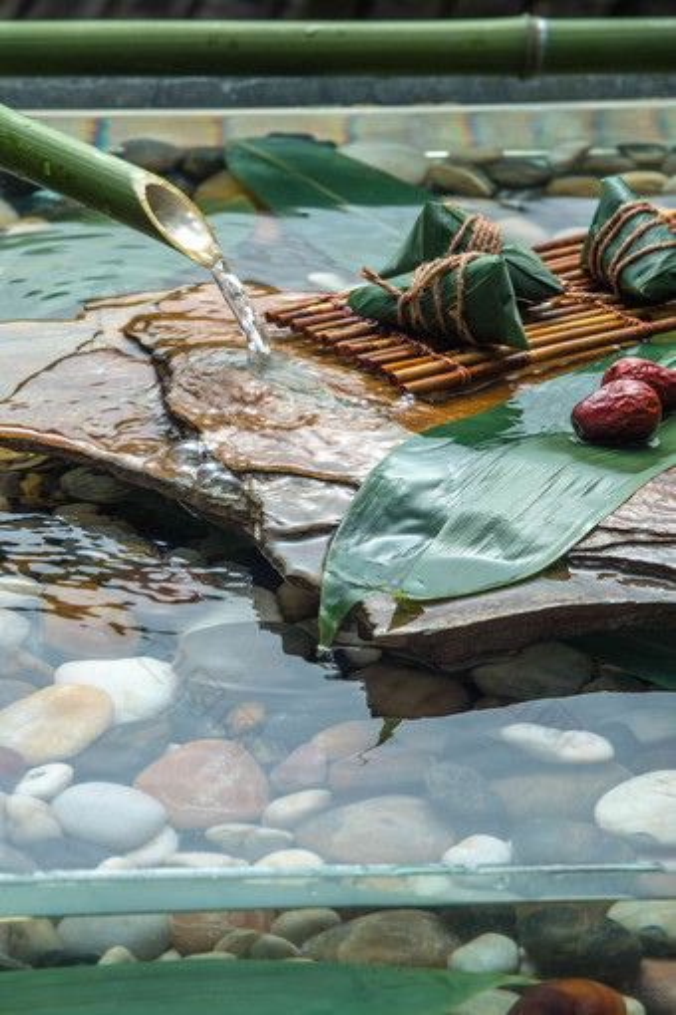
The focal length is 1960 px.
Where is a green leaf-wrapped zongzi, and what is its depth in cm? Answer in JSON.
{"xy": [478, 239], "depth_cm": 91.9}
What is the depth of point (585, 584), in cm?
74.9
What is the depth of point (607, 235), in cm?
97.5
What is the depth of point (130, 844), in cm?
68.1
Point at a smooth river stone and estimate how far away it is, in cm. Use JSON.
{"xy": [378, 832], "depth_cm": 68.6}
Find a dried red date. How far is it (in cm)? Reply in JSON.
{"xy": [619, 412], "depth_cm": 80.3}
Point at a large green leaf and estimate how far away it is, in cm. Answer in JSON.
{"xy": [329, 198], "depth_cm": 115.6}
